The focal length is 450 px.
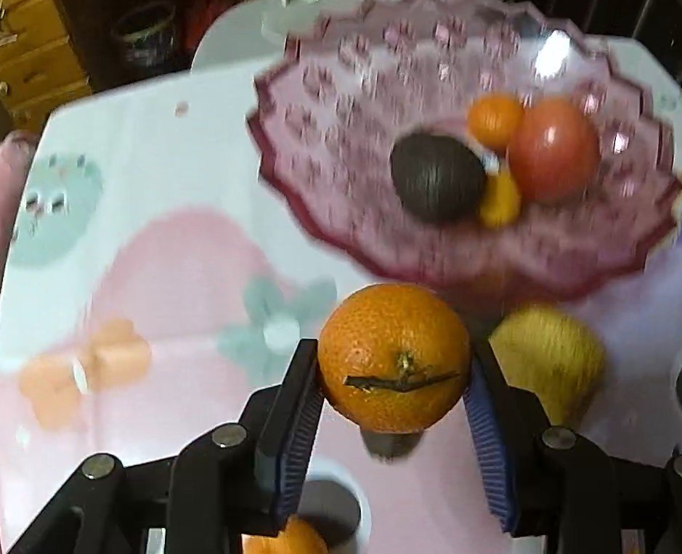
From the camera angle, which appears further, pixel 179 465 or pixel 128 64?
pixel 128 64

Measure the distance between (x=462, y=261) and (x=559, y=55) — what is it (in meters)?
0.204

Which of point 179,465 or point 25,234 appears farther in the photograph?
point 25,234

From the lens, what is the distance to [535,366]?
0.176 metres

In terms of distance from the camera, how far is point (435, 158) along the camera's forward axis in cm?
23.7

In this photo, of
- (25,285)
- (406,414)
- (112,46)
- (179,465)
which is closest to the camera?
(179,465)

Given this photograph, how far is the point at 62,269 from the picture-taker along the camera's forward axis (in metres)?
0.284

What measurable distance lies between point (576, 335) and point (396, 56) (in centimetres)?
24.9

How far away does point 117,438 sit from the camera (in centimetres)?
23.0

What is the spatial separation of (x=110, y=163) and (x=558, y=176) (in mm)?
333

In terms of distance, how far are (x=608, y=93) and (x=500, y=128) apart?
0.311 ft

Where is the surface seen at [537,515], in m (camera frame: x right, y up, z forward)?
(0.031, -0.041, 0.062)

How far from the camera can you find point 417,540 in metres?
0.200

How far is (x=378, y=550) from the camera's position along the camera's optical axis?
0.200 metres

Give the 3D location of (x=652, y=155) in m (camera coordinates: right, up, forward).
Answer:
(0.200, 0.076, 0.231)

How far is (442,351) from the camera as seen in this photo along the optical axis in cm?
10.4

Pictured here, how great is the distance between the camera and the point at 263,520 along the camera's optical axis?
0.066m

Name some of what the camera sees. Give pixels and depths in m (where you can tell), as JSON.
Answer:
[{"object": "avocado", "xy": [436, 177], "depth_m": 0.236}, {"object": "stemmed tangerine", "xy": [393, 356], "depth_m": 0.102}, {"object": "yellow pear", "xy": [546, 351], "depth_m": 0.176}, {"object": "cartoon tablecloth", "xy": [157, 271], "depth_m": 0.279}, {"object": "pink glass fruit bowl", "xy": [346, 177]}, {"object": "red apple", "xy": [552, 149], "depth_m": 0.230}]
